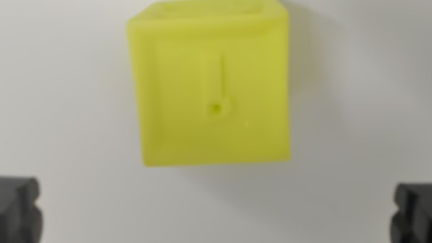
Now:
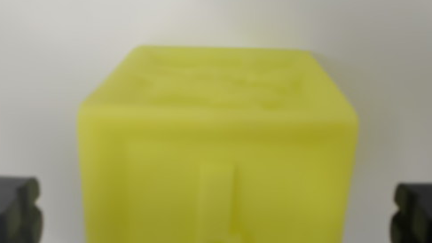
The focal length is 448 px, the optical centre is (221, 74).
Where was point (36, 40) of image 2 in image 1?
[87, 3]
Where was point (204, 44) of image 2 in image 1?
out of view
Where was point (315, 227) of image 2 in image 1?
[273, 87]
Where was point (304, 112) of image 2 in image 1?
[259, 15]
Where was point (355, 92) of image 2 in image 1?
[307, 20]
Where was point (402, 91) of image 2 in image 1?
[340, 17]
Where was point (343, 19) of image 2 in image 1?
out of view
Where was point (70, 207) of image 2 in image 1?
[118, 122]
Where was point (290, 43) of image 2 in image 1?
out of view
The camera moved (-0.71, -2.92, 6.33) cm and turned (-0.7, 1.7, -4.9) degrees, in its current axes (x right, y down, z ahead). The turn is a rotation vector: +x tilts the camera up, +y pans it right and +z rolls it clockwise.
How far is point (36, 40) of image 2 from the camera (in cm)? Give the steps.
In image 1: (87, 3)
Lens distortion: small
Corrected for the turn = (87, 3) rotated by (0.7, -1.7, 4.9) degrees = (79, -15)
Parallax in y = -15 - 40 = -55 px
Pixels from centre = -15 - 74 = -89 px
Depth = (focal length · move down - pixels from centre · move ahead) / parallax = (448 · (-2.92) - (-89) · 6.33) / (-55) = (-1308.16 - (-563.37)) / (-55) = -744.79 / (-55) = 13.5 cm
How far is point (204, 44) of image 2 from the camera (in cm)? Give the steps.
In image 1: out of view, so can't triangulate
Depth by eye ≈ 13.8 cm
